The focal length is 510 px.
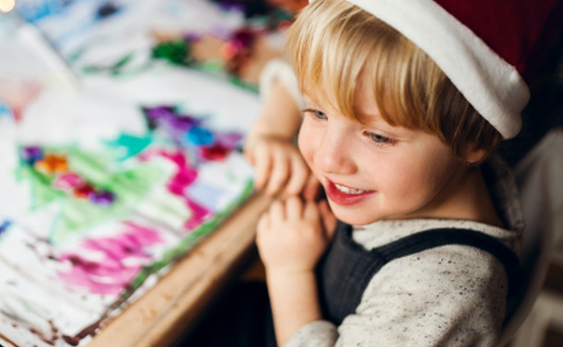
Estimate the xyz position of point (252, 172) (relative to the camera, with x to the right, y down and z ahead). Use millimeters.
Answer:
(-44, -1, 764)

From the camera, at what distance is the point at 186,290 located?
591 mm

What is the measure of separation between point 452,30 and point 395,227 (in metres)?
0.24

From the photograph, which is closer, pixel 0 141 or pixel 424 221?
pixel 424 221

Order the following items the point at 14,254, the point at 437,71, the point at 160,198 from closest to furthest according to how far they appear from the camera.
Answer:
the point at 437,71
the point at 14,254
the point at 160,198

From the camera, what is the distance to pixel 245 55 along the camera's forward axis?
1005 mm

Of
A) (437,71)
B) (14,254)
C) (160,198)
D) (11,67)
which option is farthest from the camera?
(11,67)

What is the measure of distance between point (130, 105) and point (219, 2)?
0.44 meters

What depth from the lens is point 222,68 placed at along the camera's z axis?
96 centimetres

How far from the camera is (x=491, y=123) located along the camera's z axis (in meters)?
0.51

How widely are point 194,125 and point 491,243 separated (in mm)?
469

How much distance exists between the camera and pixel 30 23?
3.24 feet

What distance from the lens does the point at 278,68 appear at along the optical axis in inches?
33.0

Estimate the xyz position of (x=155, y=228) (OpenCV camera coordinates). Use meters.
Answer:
(-0.17, 0.07, 0.66)

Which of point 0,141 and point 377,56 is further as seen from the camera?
point 0,141

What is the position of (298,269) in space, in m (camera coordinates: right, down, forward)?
(0.02, 0.12, 0.66)

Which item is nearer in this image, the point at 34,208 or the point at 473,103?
the point at 473,103

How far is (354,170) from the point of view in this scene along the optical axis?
21.3 inches

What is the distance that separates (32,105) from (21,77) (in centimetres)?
9

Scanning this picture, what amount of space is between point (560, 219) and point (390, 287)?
0.61m

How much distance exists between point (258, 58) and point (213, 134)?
26 centimetres

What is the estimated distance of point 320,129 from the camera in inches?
22.1

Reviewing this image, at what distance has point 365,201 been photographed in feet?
1.83
